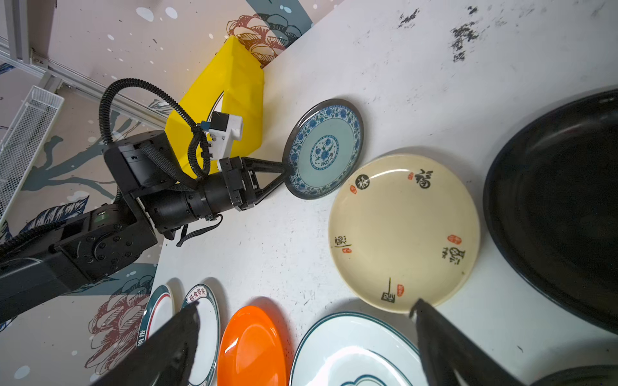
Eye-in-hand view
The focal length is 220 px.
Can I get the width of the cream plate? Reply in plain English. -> The width across the cream plate works out to 148 millimetres.
